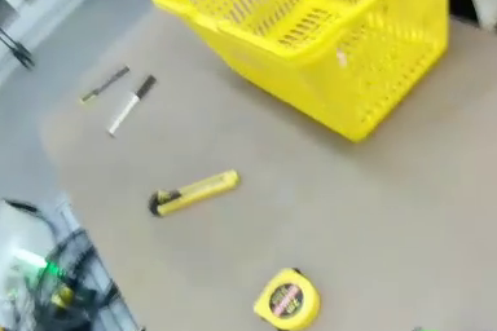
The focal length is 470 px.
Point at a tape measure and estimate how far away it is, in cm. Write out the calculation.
Pixel: (287, 301)
Edges: (272, 323), (308, 281)
Apparent size = sqrt((308 - 272)^2 + (323 - 281)^2) = 55 px
Real size: about 5.7 cm
Distance from the camera = focal length * real size / apparent size = 470 * 5.7 / 55 = 48.7 cm
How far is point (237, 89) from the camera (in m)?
0.720
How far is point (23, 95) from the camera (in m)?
3.499
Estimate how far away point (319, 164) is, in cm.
57.6
